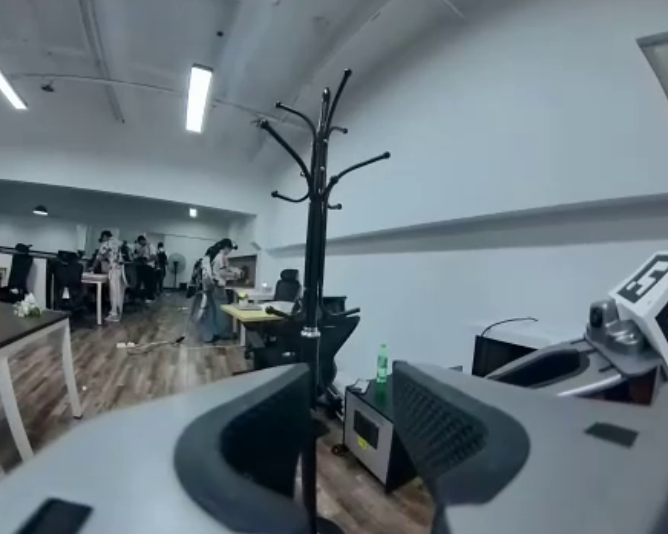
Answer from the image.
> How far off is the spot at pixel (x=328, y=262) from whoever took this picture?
That's 96.9 inches.
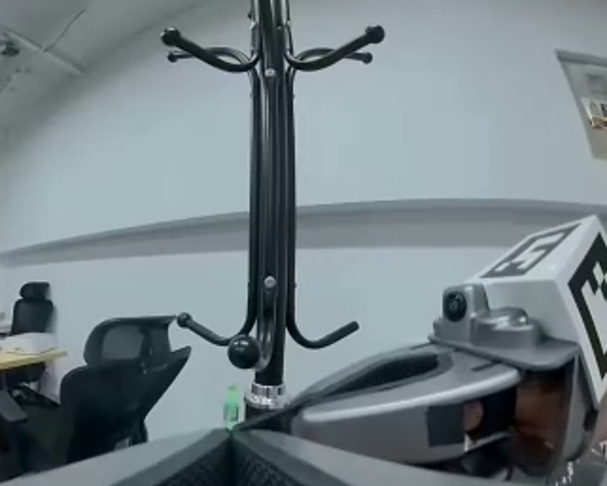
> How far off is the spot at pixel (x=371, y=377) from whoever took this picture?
That's 5.7 inches.
